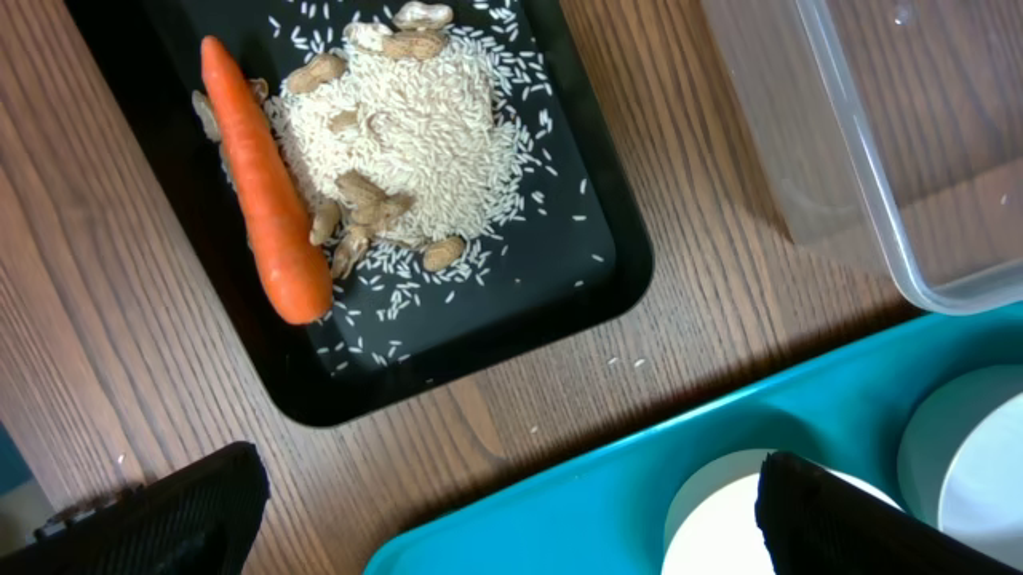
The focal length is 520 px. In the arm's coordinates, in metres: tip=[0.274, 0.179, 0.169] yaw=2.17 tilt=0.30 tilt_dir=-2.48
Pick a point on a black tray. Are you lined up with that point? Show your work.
Black tray: at (505, 318)
Going straight down, the gripper lands at: (517, 301)
Error right in the picture ≈ -0.006 m
Error up in the picture ≈ -0.009 m
Picture right, in the arm's axes = (cos(yaw), sin(yaw)) = (cos(2.17), sin(2.17)) = (-0.564, 0.826)
Picture up, in the arm's axes = (-sin(yaw), cos(yaw)) = (-0.826, -0.564)
Move = error right × picture right + error up × picture up = -0.006 × (-0.564, 0.826) + (-0.009) × (-0.826, -0.564) = (0.011, 0.000) m
Goal = tip + move = (0.274, 0.179) + (0.011, 0.000) = (0.285, 0.179) m
Distance to move = √(0.011² + 0.000²) = 0.011 m
Lined up (within 0.02 m)? 0.011 < 0.02, so yes
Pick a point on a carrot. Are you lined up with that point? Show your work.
Carrot: at (293, 269)
Going straight down, the gripper lands at: (517, 301)
Error right in the picture ≈ -0.104 m
Error up in the picture ≈ 0.019 m
Picture right, in the arm's axes = (cos(yaw), sin(yaw)) = (cos(2.17), sin(2.17)) = (-0.564, 0.826)
Picture up, in the arm's axes = (-sin(yaw), cos(yaw)) = (-0.826, -0.564)
Move = error right × picture right + error up × picture up = -0.104 × (-0.564, 0.826) + 0.019 × (-0.826, -0.564) = (0.043, -0.097) m
Goal = tip + move = (0.274, 0.179) + (0.043, -0.097) = (0.317, 0.082) m
Distance to move = √(0.043² + (-0.097)²) = 0.106 m
Lined up (within 0.02 m)? 0.106 ≥ 0.02, so no
